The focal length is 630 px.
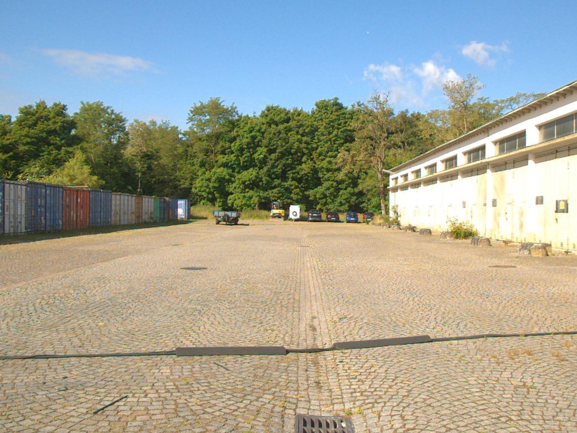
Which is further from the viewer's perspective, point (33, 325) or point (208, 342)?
point (33, 325)

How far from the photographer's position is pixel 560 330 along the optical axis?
7782 millimetres

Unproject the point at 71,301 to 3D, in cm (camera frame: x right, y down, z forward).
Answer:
(-360, 134, 1051)

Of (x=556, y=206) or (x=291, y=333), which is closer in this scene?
(x=291, y=333)

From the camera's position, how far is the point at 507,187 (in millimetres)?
29809

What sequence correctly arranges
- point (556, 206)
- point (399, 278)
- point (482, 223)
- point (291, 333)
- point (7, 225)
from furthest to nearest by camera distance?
point (482, 223)
point (7, 225)
point (556, 206)
point (399, 278)
point (291, 333)

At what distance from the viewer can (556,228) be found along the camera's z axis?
2396 cm

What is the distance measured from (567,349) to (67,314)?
6.69 meters

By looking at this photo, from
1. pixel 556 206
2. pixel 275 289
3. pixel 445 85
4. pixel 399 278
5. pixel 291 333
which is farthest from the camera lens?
pixel 445 85

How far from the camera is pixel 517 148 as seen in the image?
28415 mm

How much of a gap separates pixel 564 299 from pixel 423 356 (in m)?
4.77

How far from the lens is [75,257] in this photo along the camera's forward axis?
796 inches

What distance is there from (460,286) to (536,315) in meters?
3.49

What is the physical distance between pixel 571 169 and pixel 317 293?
14732mm

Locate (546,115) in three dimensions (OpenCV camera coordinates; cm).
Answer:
(1026, -383, 2458)

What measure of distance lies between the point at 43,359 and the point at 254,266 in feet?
35.7

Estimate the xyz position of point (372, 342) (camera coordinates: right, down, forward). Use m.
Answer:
(0.99, 1.40, 7.29)

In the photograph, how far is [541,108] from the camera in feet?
81.9

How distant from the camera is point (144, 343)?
7.29m

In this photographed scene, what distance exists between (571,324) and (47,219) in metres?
31.9

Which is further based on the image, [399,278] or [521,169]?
[521,169]

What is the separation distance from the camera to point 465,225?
32.2 meters

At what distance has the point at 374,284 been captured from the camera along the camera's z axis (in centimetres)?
1298
